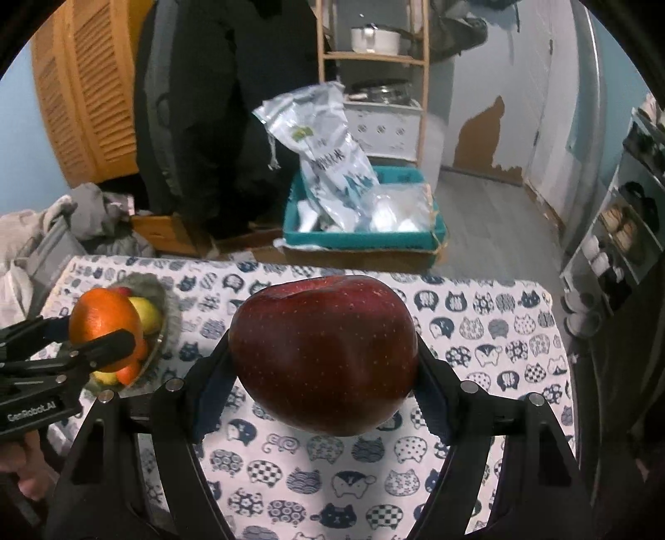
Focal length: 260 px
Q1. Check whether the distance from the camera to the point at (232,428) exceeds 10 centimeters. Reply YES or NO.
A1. YES

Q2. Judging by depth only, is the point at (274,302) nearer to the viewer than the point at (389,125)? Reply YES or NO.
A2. YES

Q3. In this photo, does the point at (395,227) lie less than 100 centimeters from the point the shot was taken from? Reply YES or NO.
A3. YES

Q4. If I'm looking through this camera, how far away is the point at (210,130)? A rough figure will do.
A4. 49 centimeters.

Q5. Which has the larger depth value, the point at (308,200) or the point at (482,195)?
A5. I'd go with the point at (482,195).

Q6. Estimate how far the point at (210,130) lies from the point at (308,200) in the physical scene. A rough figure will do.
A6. Roughly 31 centimeters in a straight line.

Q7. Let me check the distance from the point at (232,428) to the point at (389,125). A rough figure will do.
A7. Best guess: 76 centimeters.

